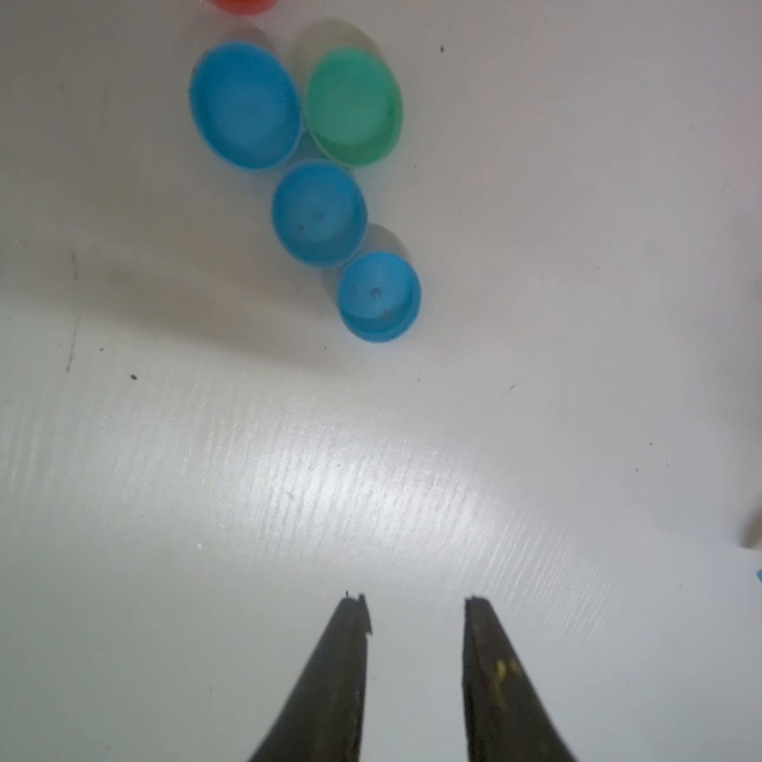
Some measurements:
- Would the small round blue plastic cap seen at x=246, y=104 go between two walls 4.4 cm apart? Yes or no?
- yes
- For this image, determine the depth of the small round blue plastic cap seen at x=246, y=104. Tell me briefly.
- 10.8 cm or so.
